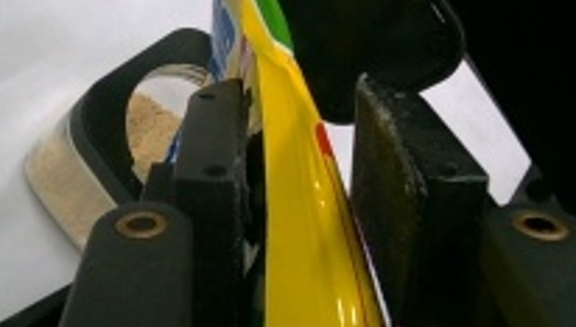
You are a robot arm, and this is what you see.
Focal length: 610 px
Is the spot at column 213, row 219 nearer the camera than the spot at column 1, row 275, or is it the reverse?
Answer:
the spot at column 213, row 219
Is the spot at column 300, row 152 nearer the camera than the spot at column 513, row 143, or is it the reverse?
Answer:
the spot at column 300, row 152
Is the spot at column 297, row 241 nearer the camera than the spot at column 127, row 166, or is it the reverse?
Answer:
the spot at column 297, row 241
